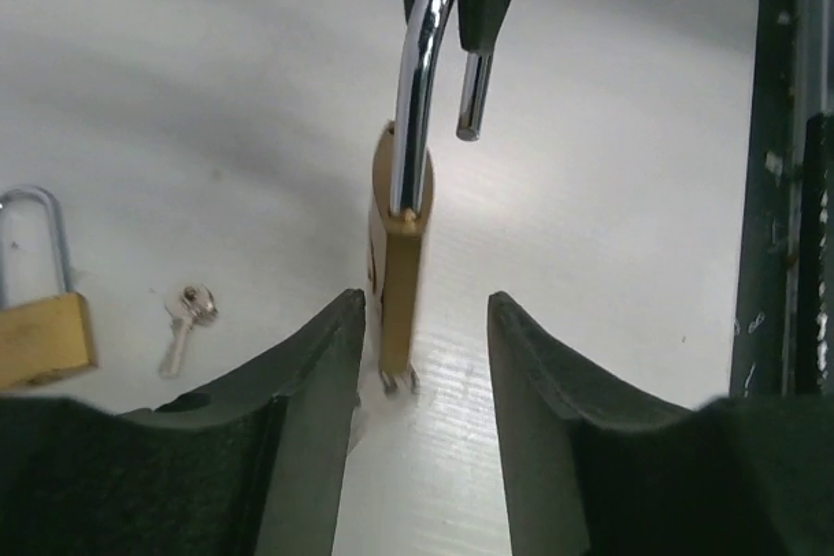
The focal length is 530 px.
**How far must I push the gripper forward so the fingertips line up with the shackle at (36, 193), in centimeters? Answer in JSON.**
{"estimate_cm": 5.5}

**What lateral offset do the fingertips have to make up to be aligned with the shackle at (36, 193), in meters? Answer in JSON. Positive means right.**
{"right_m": -0.144}

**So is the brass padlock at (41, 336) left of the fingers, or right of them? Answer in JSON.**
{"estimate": "left"}

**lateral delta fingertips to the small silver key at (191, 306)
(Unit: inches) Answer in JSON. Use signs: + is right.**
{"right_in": -3.4}

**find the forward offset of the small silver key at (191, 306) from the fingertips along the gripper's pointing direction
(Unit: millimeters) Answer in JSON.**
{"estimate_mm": 22}

